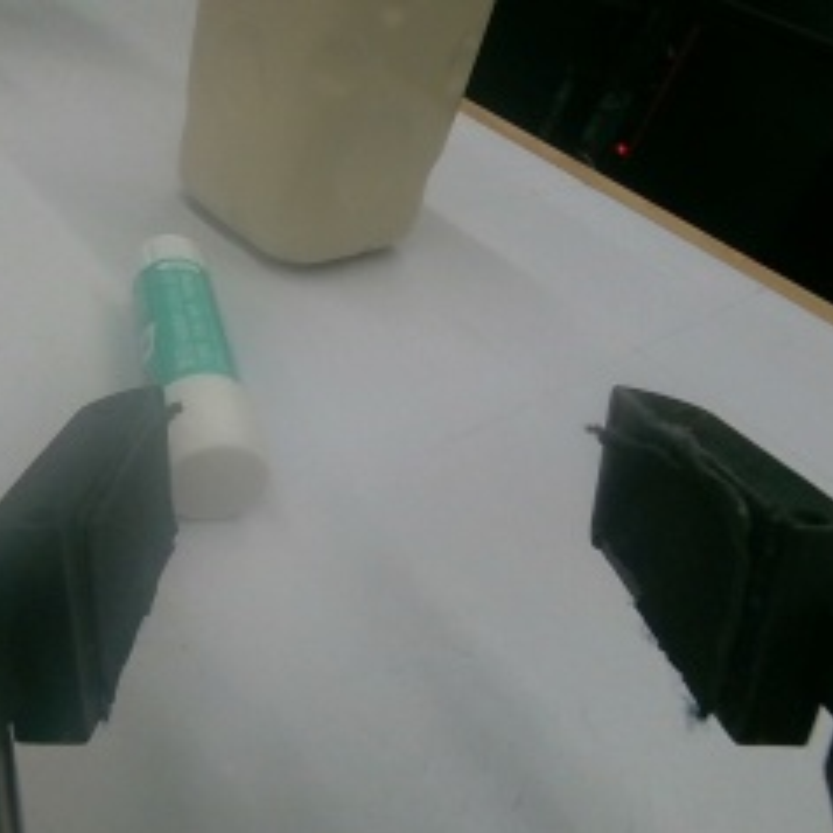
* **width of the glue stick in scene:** 0.019 metres
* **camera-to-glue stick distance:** 0.173 metres
